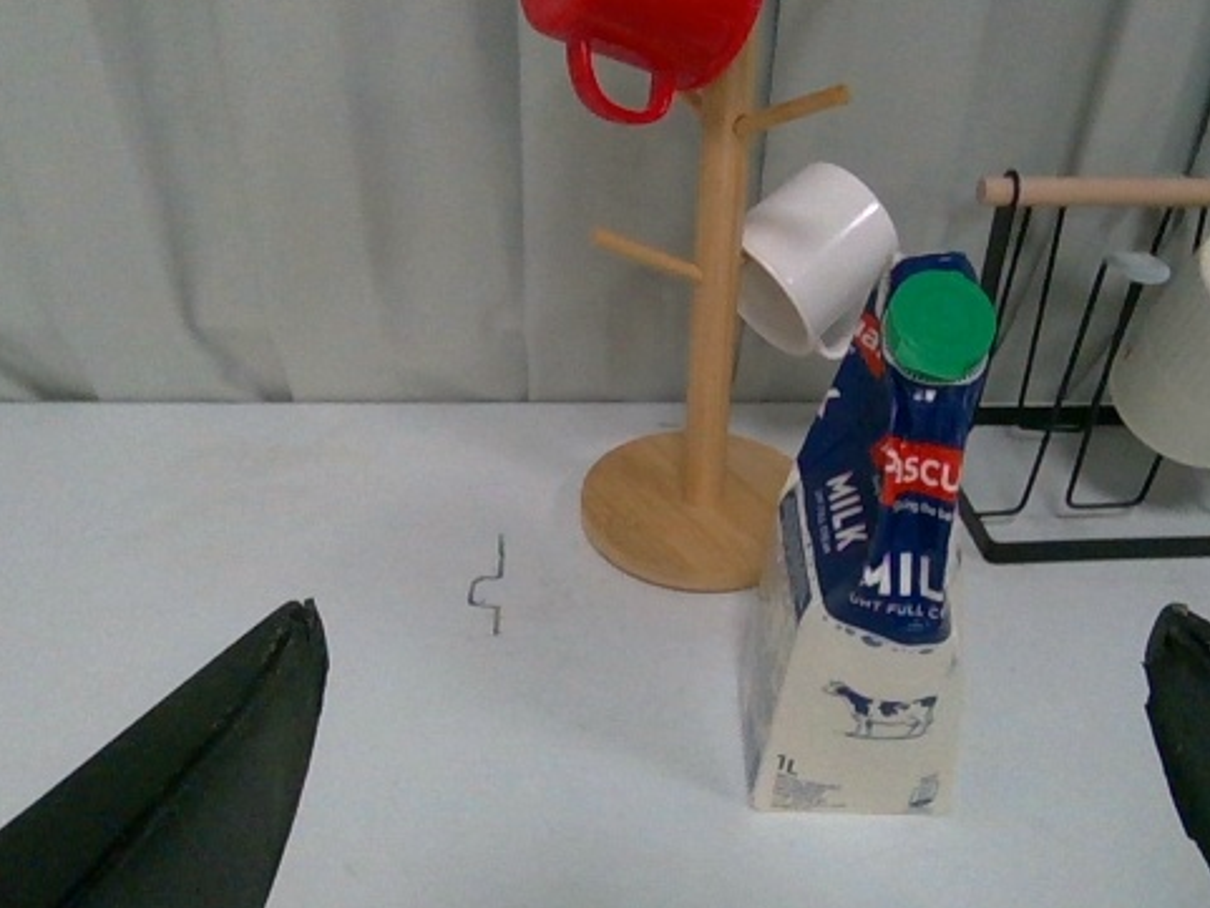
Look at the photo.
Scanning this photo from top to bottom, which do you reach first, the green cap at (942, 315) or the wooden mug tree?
the green cap
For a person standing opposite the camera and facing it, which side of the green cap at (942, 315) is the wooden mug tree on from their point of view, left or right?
right
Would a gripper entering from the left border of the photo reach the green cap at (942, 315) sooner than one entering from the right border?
no
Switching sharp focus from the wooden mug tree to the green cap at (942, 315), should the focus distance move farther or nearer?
nearer
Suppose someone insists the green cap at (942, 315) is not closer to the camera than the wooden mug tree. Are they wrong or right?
wrong
